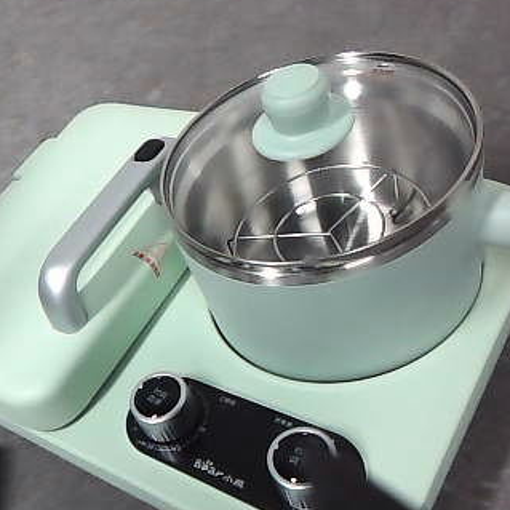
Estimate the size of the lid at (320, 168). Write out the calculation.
Actual size ≈ 15.1 cm
Edge pixels: (171, 216), (479, 117)
Size in the image = √((479 − 171)² + (216 − 117)²) = 324 px
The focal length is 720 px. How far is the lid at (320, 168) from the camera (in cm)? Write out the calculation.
Depth = focal length × actual size / size in the image = 720 × 15.1 / 324 = 33.6 cm
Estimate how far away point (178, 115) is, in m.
0.514
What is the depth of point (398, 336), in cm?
34.9
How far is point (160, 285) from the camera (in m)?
0.439
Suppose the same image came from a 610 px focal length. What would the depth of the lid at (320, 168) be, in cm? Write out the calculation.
Depth = focal length × actual size / size in the image = 610 × 15.1 / 324 = 28.4 cm
